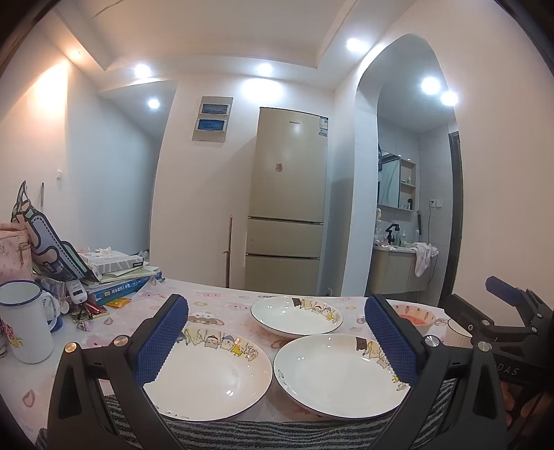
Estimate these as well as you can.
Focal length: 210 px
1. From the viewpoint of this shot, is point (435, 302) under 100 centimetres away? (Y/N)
N
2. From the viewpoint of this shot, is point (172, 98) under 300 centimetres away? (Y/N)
Y
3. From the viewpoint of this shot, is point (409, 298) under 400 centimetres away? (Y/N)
Y
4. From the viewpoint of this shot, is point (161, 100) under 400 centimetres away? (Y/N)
Y
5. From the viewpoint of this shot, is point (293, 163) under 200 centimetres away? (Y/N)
Y
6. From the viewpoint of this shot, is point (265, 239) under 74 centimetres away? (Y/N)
N
